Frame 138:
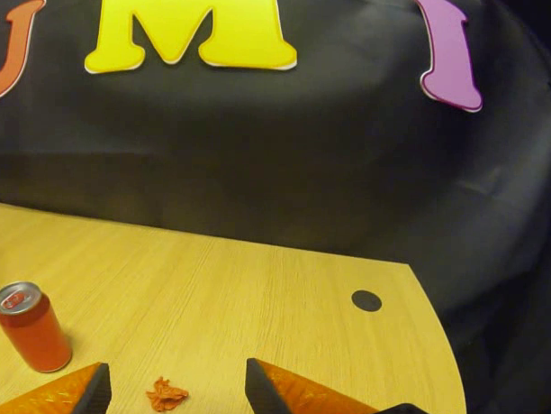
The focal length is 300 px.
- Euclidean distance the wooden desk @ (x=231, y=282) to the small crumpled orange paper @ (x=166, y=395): 241 mm
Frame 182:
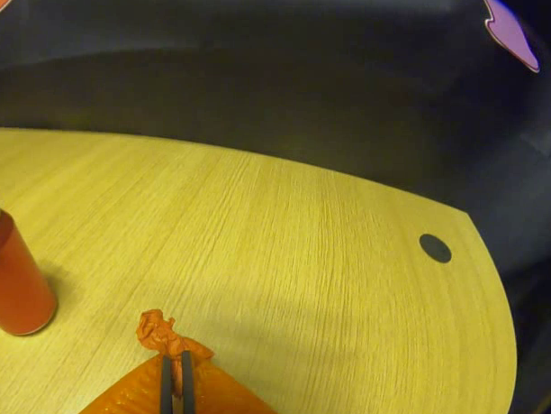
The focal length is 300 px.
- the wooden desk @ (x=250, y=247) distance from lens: 287 mm
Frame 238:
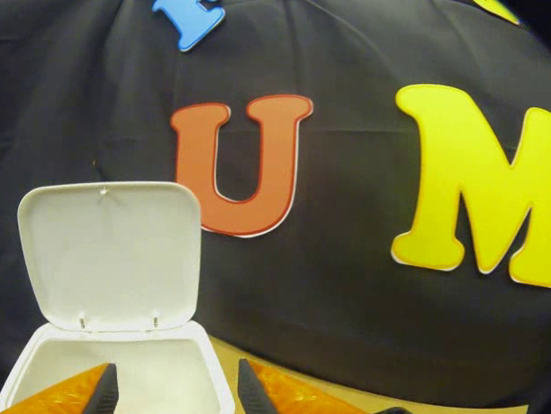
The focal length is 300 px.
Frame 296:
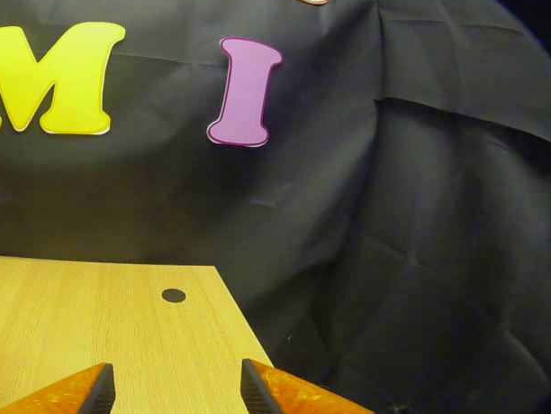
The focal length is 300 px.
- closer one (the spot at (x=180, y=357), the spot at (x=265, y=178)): the spot at (x=180, y=357)
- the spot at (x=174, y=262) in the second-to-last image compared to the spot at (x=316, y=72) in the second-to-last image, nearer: the spot at (x=174, y=262) in the second-to-last image
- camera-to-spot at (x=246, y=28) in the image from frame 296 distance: 586 mm
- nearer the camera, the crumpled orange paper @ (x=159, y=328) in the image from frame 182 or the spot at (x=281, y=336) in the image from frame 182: the crumpled orange paper @ (x=159, y=328) in the image from frame 182
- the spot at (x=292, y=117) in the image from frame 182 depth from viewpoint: 420 mm
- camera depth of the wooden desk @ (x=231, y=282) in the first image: 440 mm
